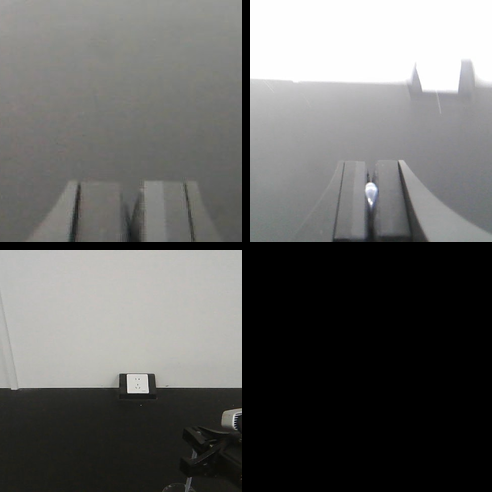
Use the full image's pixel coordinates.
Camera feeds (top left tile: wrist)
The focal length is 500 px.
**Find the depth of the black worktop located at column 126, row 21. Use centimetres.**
47.5 centimetres

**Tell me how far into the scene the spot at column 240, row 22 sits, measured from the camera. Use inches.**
17.8 inches

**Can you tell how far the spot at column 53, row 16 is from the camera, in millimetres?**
499 millimetres

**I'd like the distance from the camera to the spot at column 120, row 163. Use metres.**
0.320 metres

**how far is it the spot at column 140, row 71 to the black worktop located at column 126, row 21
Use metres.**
0.095 metres

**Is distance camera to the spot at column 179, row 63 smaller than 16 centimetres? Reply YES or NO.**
NO

